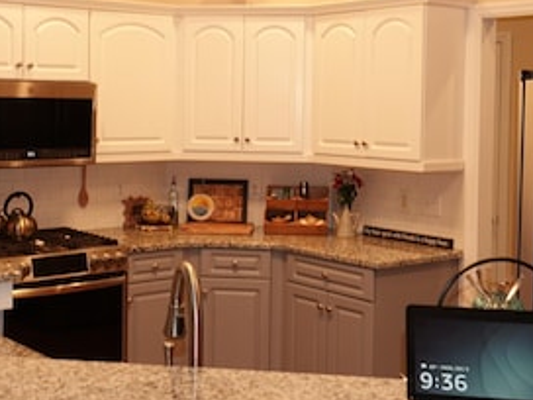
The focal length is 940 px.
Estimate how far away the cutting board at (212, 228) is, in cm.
522.9
